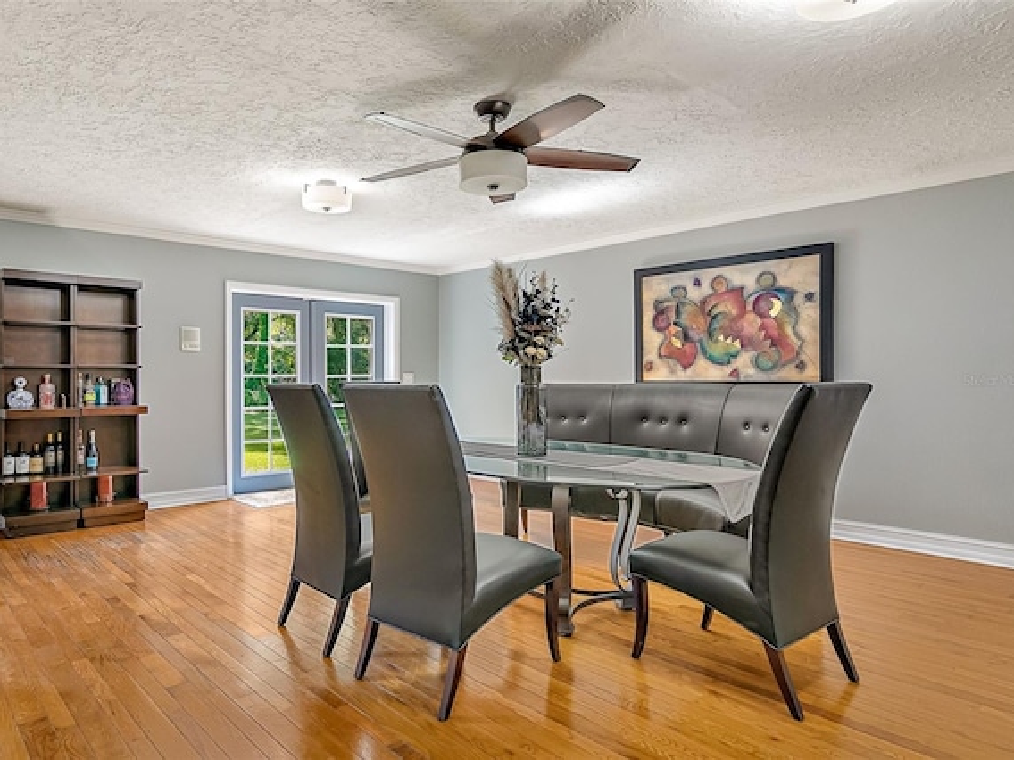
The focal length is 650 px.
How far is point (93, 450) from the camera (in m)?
4.678
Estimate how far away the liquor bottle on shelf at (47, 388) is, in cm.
450.4
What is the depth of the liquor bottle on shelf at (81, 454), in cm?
460.5
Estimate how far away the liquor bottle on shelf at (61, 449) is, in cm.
459.8
